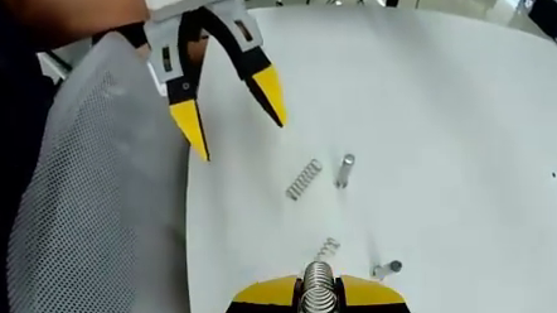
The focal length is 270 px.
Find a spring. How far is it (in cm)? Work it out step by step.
Pixel: (311, 172)
Edges: (289, 198), (319, 161)
Apparent size = √((319 − 289)² + (198 − 161)²) = 48 px
True size ≈ 5.7 cm
Distance = focal length × true size ÷ apparent size = 270 × 5.7 ÷ 48 = 32.1 cm
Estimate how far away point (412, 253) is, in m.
0.273
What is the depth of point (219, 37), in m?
0.210
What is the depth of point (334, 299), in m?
0.104
